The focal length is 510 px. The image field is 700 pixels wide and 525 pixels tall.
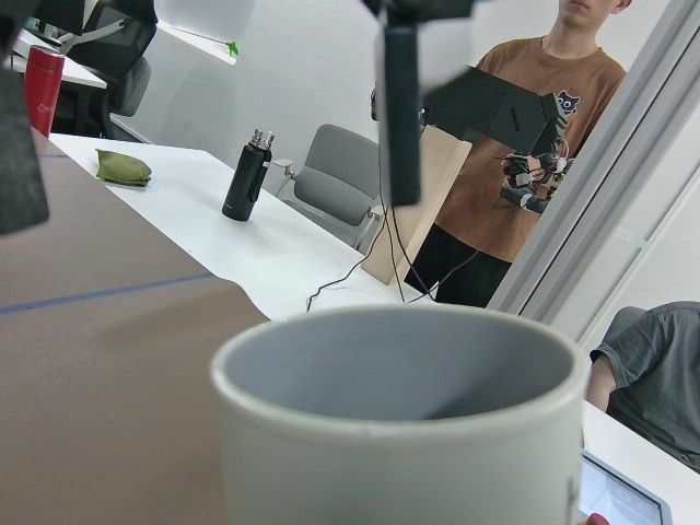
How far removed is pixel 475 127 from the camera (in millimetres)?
1120

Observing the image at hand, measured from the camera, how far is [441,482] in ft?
0.29

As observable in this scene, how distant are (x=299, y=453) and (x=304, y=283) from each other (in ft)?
3.28

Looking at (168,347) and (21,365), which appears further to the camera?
(168,347)

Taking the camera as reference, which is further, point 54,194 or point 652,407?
point 652,407

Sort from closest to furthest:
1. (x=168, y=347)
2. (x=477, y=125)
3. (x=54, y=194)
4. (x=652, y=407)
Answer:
(x=168, y=347), (x=54, y=194), (x=477, y=125), (x=652, y=407)

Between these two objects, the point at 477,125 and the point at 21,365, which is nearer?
the point at 21,365

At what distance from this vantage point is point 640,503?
804 mm

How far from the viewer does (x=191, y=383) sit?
52.5 centimetres

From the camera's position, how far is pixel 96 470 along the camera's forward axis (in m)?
0.39

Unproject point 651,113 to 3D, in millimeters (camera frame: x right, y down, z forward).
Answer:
(250, -123, 420)

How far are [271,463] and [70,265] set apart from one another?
0.62m

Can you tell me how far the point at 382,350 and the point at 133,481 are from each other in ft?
1.11

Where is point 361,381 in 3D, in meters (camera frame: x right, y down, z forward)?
(0.003, 0.037, 0.155)

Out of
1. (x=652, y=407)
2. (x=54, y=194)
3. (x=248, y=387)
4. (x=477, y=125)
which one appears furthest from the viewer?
(x=652, y=407)

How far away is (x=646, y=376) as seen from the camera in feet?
4.56

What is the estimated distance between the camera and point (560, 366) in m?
0.13

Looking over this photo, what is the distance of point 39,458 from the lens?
0.38m

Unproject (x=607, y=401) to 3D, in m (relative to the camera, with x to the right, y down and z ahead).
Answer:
(0.720, 0.397, 1.420)

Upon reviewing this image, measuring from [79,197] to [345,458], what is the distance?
2.719 ft

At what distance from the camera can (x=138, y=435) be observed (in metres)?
0.44

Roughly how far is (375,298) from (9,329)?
0.79 meters

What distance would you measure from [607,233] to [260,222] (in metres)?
0.98
